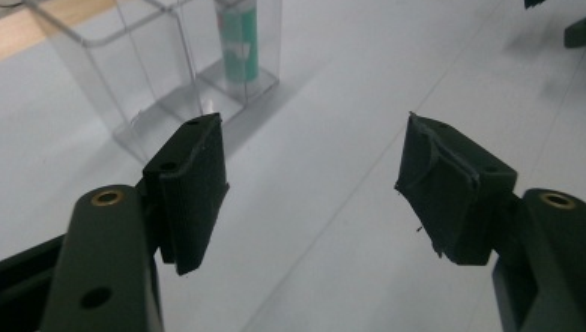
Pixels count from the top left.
Tell me if the point at 271,111 is beyond 21 inches from the camera. Write 1 for yes and 0 for no.
Answer: 0
Need the farther of the point at 329,260 and the point at 341,132 from the camera.
Answer: The point at 341,132.
depth of the point at 531,146
Measure in inches. Round it.
Answer: ~10 inches.
